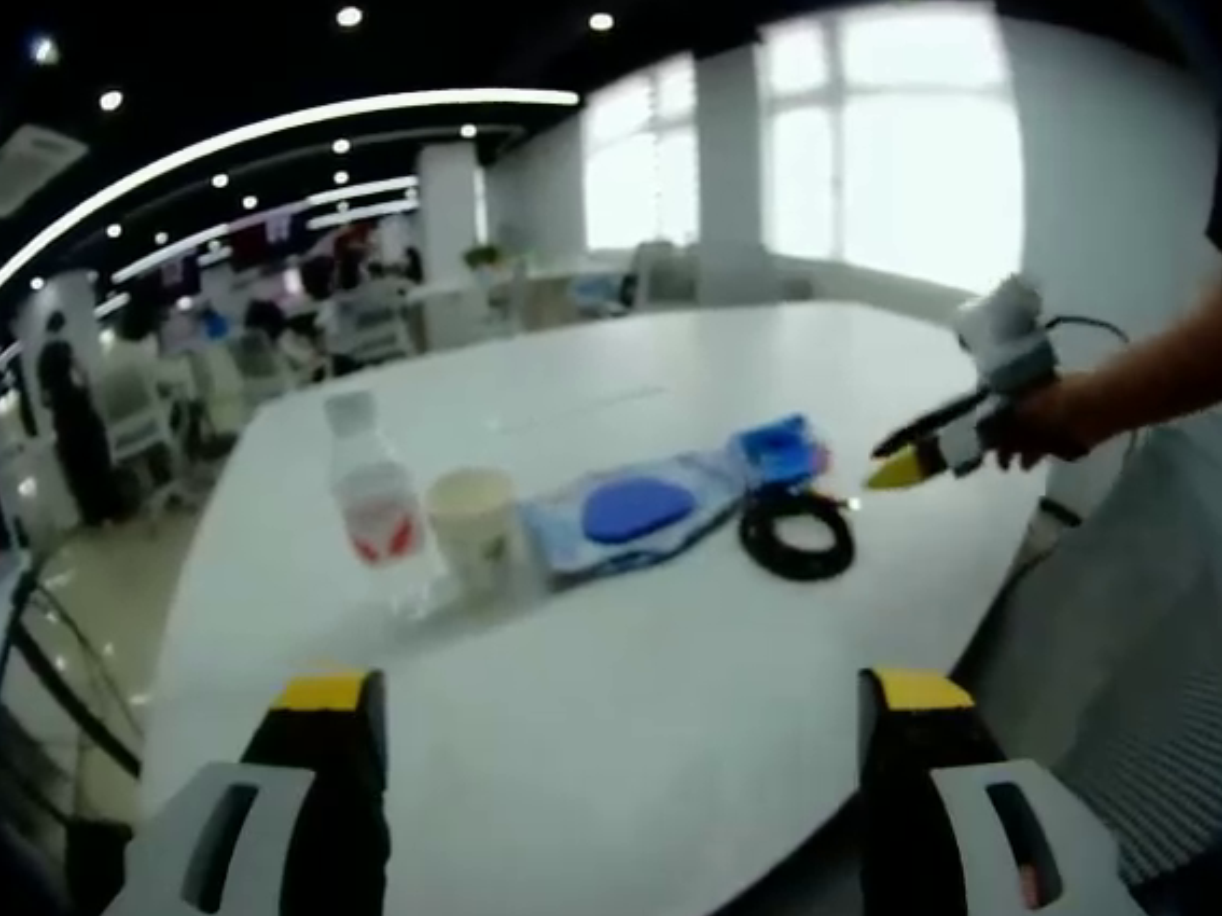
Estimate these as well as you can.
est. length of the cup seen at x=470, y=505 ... 9.7 cm
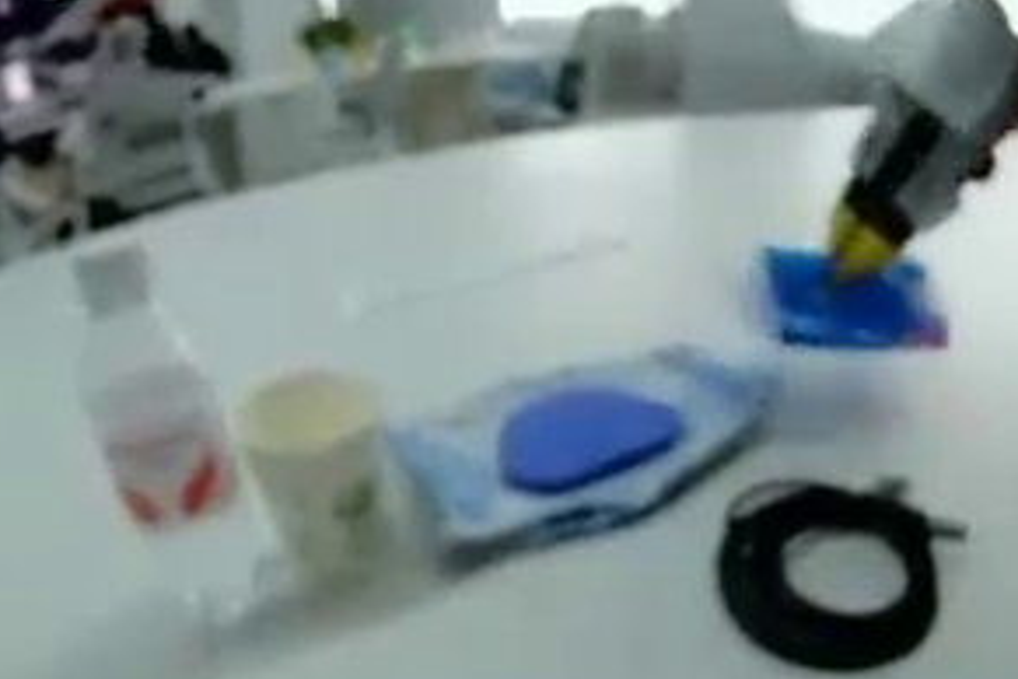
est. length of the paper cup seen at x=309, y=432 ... 9.4 cm
